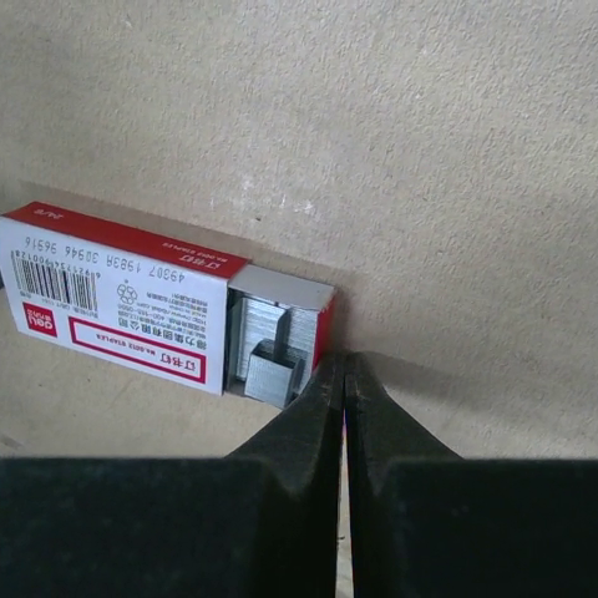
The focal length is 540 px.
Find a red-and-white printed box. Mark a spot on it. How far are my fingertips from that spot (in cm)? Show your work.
Where the fingertips would meet: pixel (344, 363), depth: about 15.0 cm
Red-and-white printed box: pixel (121, 293), depth: about 14.2 cm
Forward = object depth - fingertip depth = 14.2 - 15.0 = -0.8 cm
Right of the fingertips: about -5.9 cm
Down from the fingertips: about -1.9 cm
Distance = sqrt(forward^2 + right^2 + down^2) = sqrt((-0.8)^2 + (-5.9)^2 + (-1.9)^2) = 6.2 cm
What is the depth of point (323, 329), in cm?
14.1
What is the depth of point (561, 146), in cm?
11.3
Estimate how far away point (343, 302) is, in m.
0.144
